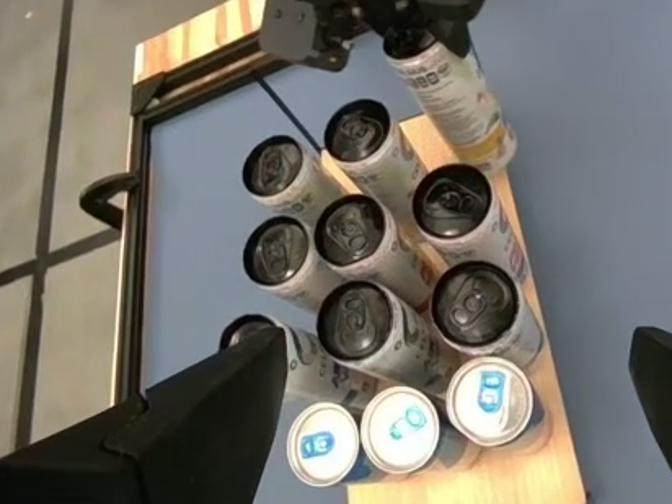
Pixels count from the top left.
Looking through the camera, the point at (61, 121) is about 2502 mm away.
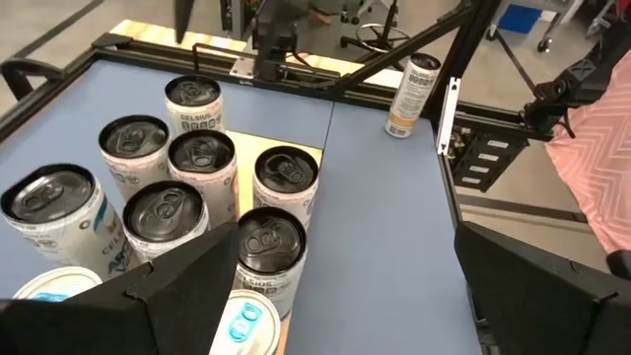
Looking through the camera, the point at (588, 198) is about 1980 mm away.
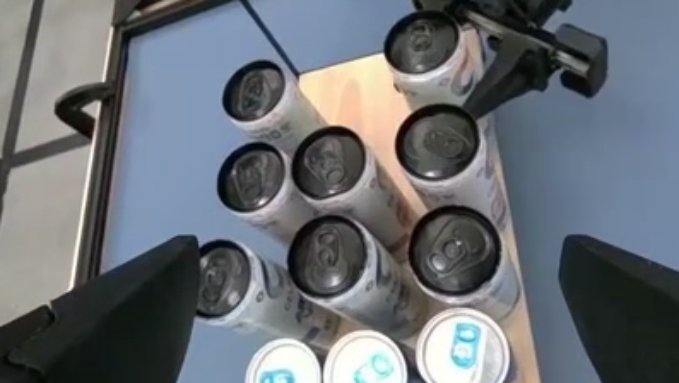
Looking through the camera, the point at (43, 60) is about 2261 mm away.
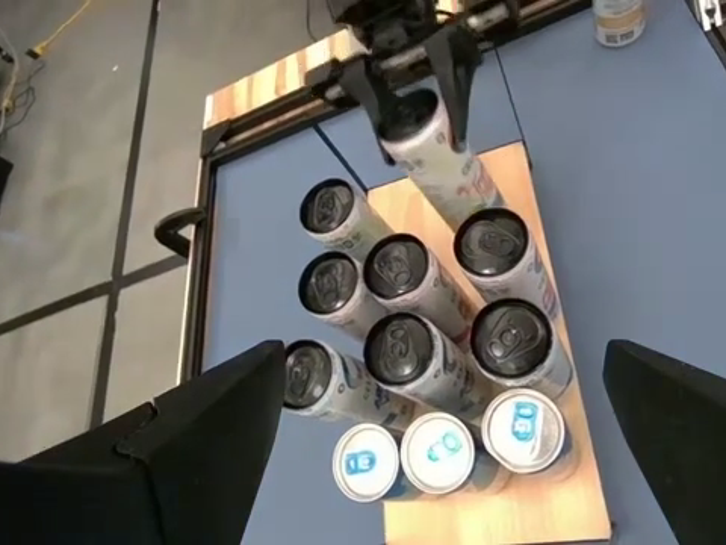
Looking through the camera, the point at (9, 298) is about 2551 mm away.
